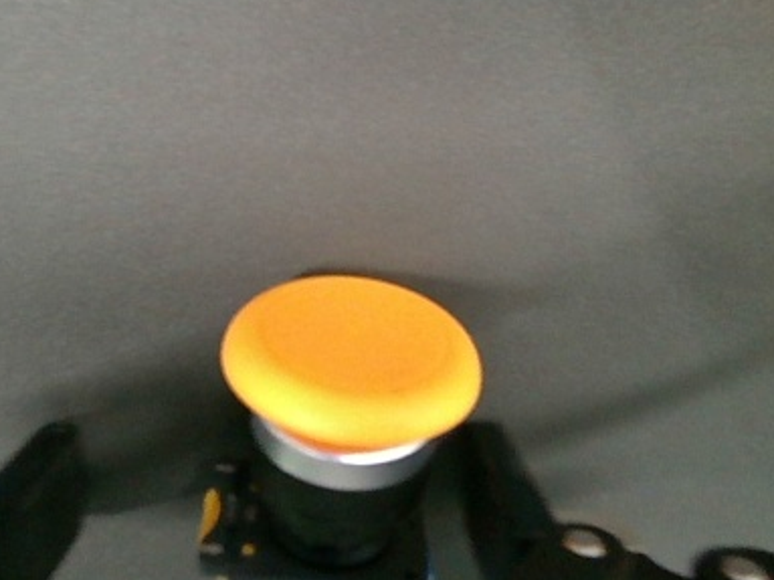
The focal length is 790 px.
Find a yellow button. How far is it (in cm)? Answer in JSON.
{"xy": [352, 362], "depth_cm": 11.9}
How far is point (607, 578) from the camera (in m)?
0.101
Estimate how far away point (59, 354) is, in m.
0.144
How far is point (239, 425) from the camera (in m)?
0.149
